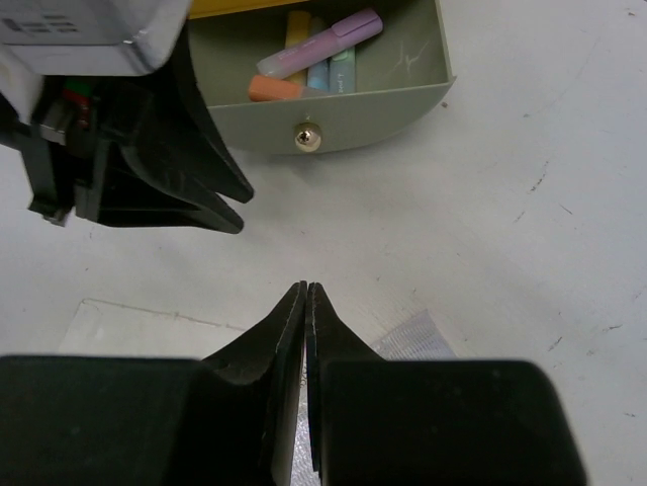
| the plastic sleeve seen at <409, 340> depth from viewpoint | 31 centimeters |
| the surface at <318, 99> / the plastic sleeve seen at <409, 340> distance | 19 centimeters |
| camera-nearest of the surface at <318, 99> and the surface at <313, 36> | The surface at <318, 99> |
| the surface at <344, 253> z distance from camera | 34 centimeters |
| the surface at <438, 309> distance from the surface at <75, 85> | 27 centimeters |
